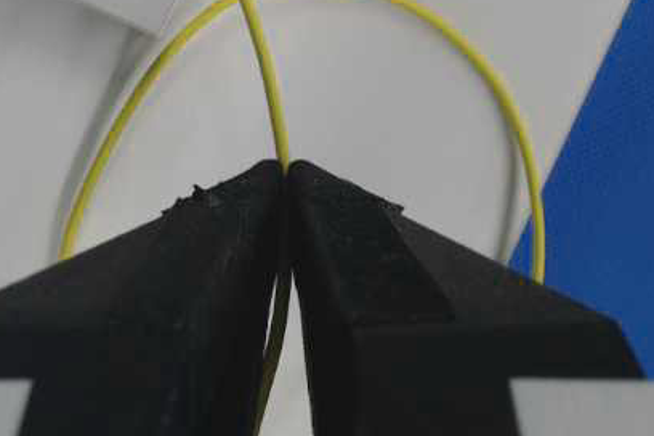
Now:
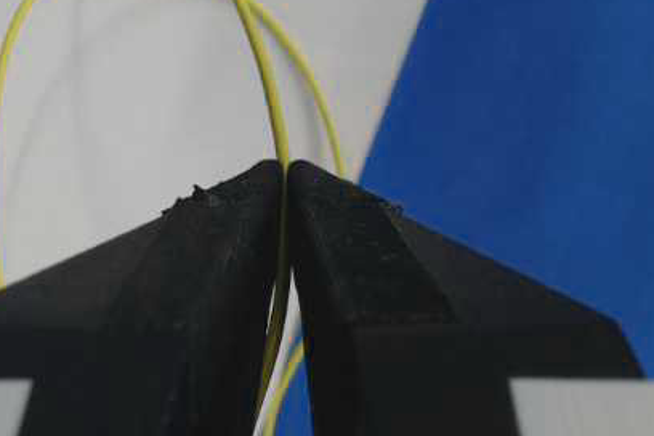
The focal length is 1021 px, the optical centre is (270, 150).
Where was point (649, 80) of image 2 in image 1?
out of view
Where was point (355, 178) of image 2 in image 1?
hidden
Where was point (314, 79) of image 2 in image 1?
hidden
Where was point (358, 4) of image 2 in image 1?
[476, 153]
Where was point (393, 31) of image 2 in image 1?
[521, 189]
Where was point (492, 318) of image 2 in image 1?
on the gripper
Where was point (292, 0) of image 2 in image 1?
[388, 148]
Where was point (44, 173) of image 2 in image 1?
hidden
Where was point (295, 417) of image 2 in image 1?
out of view
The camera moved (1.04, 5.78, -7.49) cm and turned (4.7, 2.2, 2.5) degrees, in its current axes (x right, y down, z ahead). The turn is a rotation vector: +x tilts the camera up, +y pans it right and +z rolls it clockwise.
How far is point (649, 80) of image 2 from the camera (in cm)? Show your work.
Match in image 1: out of view, so can't triangulate
Estimated depth ≈ 31.7 cm
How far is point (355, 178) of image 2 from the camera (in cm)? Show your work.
Match in image 1: hidden, so can't triangulate
Estimated depth ≈ 29.1 cm
